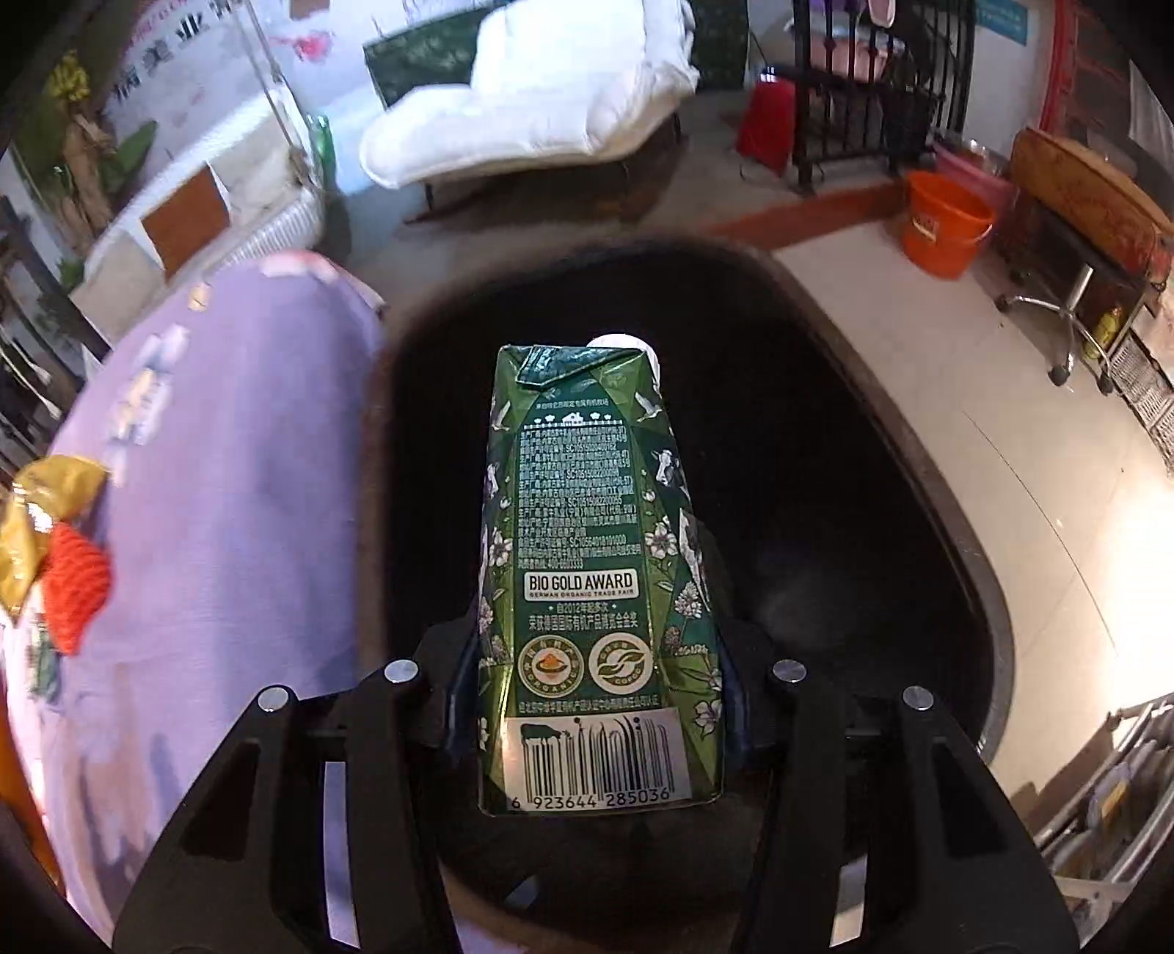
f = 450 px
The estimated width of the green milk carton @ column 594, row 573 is 1.9 inches.
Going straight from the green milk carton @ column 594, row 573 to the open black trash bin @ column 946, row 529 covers 4.9 inches.
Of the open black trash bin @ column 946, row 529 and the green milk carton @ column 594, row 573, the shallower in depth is the green milk carton.
